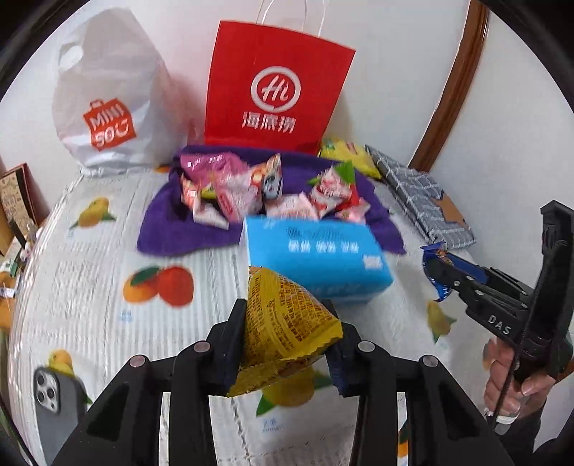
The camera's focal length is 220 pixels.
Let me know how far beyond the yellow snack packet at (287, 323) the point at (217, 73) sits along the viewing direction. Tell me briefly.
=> Close to 16.9 centimeters.
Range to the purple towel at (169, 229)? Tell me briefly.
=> Roughly 21.5 centimeters from the viewpoint.
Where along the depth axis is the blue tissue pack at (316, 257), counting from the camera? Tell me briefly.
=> The blue tissue pack at (316, 257) sits about 20.3 centimeters away.
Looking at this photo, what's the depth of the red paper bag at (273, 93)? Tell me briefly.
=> That's 30.1 centimeters.
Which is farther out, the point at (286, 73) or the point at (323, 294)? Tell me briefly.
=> The more distant is the point at (286, 73).
